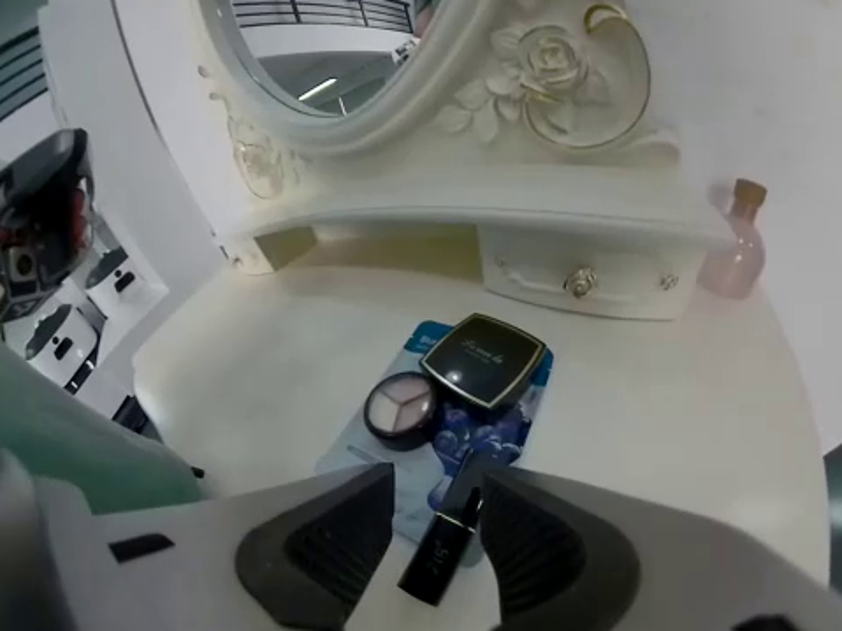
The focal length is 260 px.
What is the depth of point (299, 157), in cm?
35.5
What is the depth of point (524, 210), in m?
0.16
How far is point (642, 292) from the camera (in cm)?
16.6
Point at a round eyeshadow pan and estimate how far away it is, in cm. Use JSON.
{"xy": [398, 408], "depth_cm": 16.4}
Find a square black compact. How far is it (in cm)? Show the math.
Pixel: (482, 362)
Opposite edges: (443, 336), (527, 388)
Apparent span = √((527 − 443)² + (388 − 336)²) = 99 px
Physical span ≈ 6.9 cm
Distance = focal length × physical span ÷ apparent span = 260 × 6.9 ÷ 99 = 18.1 cm
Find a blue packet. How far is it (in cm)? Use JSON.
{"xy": [508, 426], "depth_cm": 15.4}
